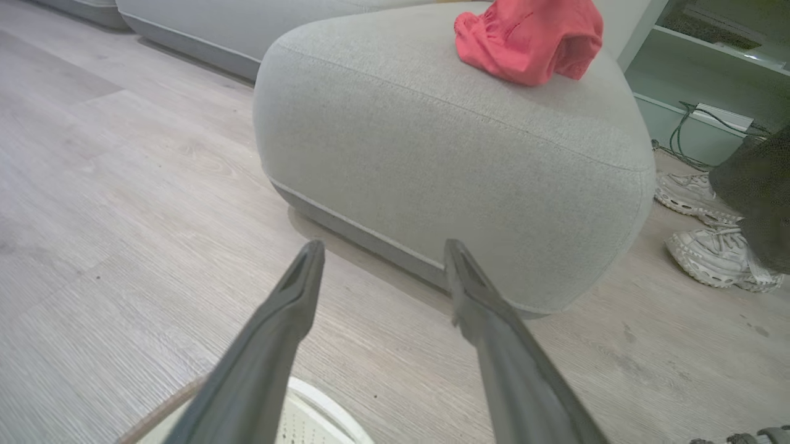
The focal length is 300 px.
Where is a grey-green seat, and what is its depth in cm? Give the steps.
Location: (432, 155)
Opposite edges: (260, 65), (646, 218)
Size in pixels = sqrt((646 - 260)^2 + (218 - 65)^2) = 415 px
Physical size: about 56.6 cm
Distance from the camera = focal length * physical size / size in pixels = 300 * 56.6 / 415 = 40.9 cm
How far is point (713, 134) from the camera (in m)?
1.325
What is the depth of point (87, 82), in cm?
94.3
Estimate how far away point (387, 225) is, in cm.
47.7
